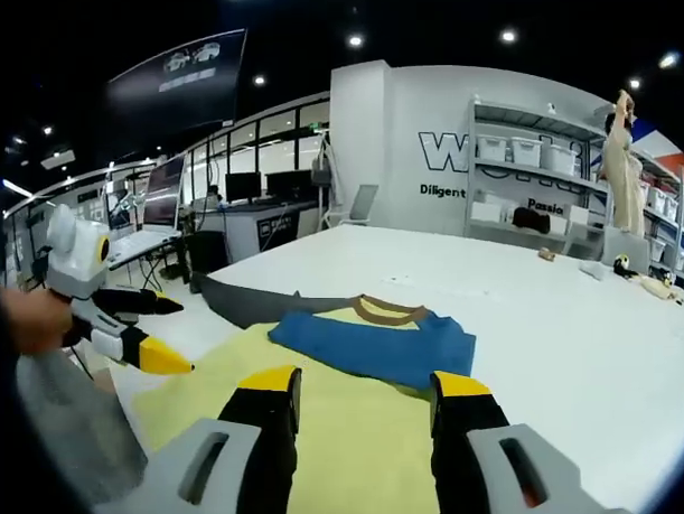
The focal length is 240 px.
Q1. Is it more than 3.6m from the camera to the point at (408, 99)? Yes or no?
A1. no

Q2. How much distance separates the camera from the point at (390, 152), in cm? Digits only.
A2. 251.6

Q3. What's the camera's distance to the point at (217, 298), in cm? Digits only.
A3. 46.5

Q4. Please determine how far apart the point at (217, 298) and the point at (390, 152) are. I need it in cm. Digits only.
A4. 256.0

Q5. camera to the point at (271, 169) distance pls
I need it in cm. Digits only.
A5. 407.4

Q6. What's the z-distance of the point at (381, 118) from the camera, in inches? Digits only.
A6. 89.7

